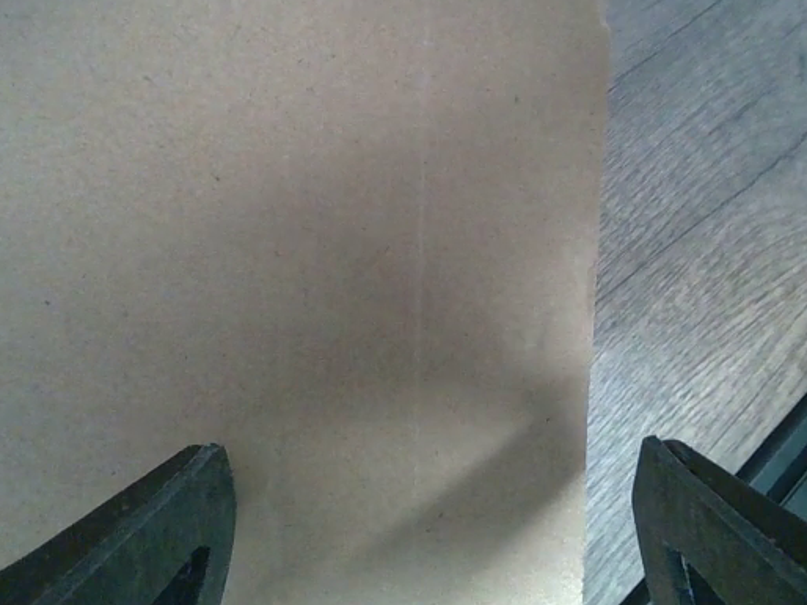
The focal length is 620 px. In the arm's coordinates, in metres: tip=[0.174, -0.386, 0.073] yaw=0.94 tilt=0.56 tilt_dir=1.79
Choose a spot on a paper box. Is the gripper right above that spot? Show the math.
Paper box: pixel (261, 156)
Where the gripper would land: (425, 471)
Offset right in the picture: about -0.024 m
Offset up in the picture: about 0.050 m
Picture right, in the arm's axes = (cos(yaw), sin(yaw)) = (cos(0.94), sin(0.94)) = (0.590, 0.808)
Picture up, in the arm's axes = (-sin(yaw), cos(yaw)) = (-0.808, 0.590)
Move = offset right * picture right + offset up * picture up = -0.024 * (0.590, 0.808) + 0.050 * (-0.808, 0.590) = (-0.055, 0.010) m
Target = tip + move = (0.174, -0.386) + (-0.055, 0.010) = (0.119, -0.376) m
Distance to move = sqrt((-0.055)^2 + 0.010^2) = 0.056 m
Lined up (within 0.02 m)? 0.056 >= 0.02, so no
